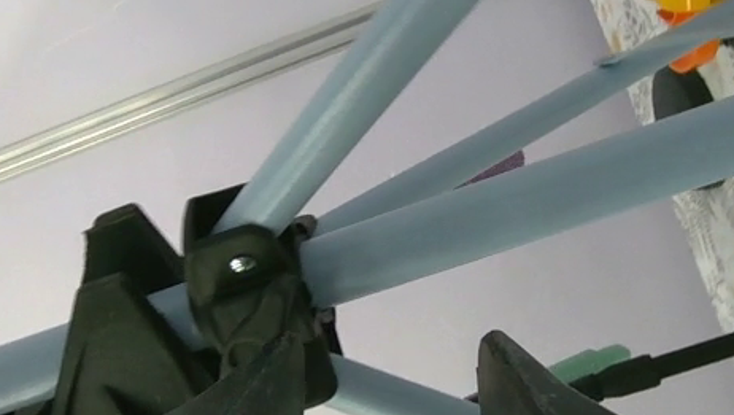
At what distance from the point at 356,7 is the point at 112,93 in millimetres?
318

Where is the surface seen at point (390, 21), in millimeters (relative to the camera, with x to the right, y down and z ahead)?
(4, -33, 126)

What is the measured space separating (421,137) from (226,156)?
0.246 meters

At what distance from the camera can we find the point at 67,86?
0.835 metres

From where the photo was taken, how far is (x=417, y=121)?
0.831m

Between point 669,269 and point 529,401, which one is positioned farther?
point 669,269

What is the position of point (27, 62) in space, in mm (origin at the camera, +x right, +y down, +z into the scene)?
(-368, -156, 774)

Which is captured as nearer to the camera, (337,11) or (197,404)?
(197,404)

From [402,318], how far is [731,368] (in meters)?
0.354

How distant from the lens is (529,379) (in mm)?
106

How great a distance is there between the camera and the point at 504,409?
109 millimetres

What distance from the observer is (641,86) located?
68.5 centimetres

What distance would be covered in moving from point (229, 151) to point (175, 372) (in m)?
0.716

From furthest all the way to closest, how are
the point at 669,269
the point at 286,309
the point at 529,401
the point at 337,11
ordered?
the point at 337,11 → the point at 669,269 → the point at 286,309 → the point at 529,401

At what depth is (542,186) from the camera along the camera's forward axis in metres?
0.165

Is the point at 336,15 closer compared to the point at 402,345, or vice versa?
the point at 402,345

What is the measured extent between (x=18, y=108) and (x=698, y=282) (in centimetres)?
80.7

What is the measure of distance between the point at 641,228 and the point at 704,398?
192mm

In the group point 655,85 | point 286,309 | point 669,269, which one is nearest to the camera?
point 286,309

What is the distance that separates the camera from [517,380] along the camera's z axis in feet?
0.347

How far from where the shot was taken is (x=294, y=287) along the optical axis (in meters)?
0.162

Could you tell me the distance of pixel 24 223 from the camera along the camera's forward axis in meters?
0.913

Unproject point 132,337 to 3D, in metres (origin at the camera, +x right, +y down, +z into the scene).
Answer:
(-0.058, 0.032, 0.170)
